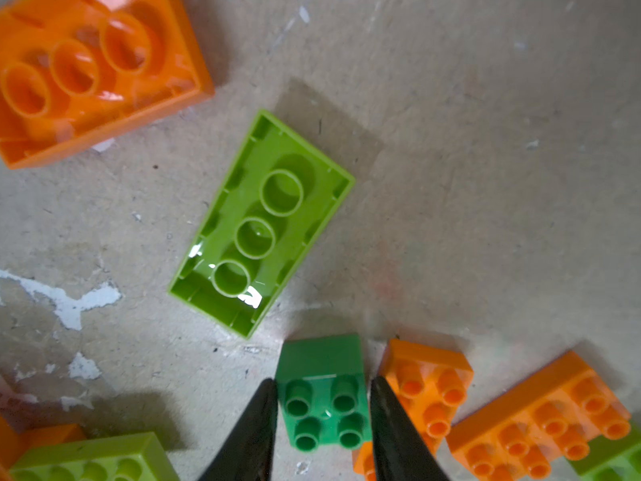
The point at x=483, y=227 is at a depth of 9 centimetres.
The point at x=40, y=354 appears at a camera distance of 12 centimetres.
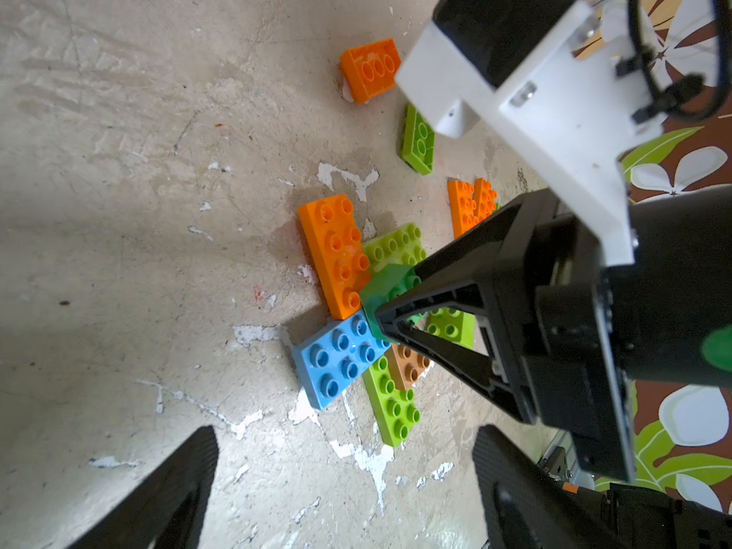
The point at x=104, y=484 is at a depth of 11 centimetres.
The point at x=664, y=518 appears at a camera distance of 33 centimetres.
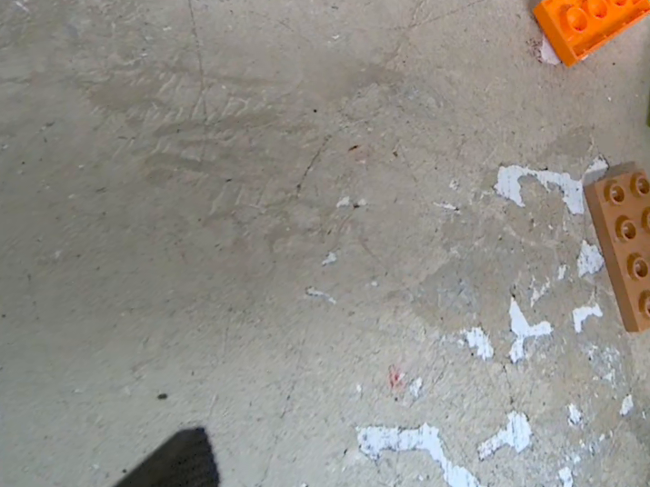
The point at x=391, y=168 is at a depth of 25 centimetres.
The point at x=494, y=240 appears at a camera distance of 25 centimetres.
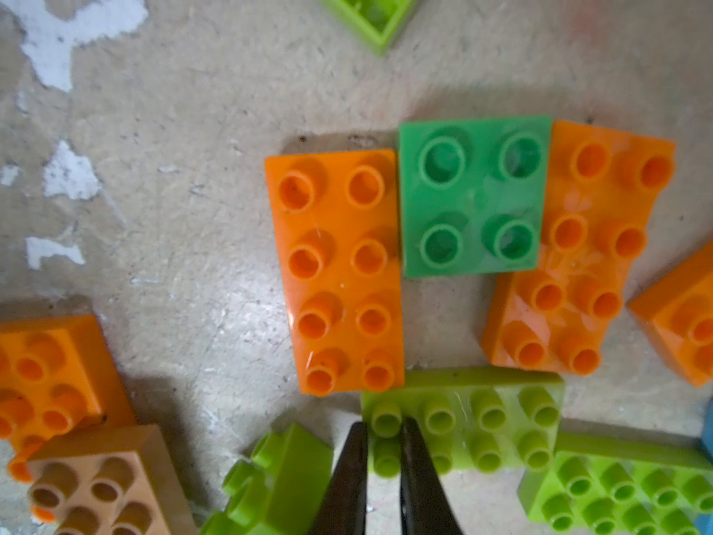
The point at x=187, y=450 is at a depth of 11 centimetres.
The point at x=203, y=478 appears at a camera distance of 12 centimetres.
